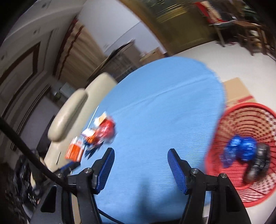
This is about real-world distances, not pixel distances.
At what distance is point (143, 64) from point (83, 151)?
7.057 feet

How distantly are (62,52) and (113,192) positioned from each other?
12.999 ft

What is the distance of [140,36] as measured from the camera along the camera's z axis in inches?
73.35

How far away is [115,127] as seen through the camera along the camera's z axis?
40.3 cm

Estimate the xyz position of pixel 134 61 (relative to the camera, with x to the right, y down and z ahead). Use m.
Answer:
(-0.112, -1.314, 2.032)

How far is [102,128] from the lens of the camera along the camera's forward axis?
1.175ft

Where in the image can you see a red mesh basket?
(222, 165)

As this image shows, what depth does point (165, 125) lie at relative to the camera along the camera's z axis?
258mm

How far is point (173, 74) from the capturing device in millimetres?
358

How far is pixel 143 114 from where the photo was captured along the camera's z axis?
340mm

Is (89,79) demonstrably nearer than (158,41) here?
No

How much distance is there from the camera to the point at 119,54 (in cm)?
176.1

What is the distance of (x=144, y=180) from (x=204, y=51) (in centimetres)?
199.4

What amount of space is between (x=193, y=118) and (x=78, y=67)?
379.0 centimetres

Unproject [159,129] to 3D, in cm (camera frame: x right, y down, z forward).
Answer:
(5.1, 2.0, 26.3)

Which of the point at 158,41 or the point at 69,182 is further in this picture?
the point at 158,41

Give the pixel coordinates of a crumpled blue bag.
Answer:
[241, 149]

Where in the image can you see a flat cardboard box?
(236, 89)

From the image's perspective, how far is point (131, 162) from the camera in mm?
261

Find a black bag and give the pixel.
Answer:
[258, 165]

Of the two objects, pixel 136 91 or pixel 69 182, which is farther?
pixel 136 91
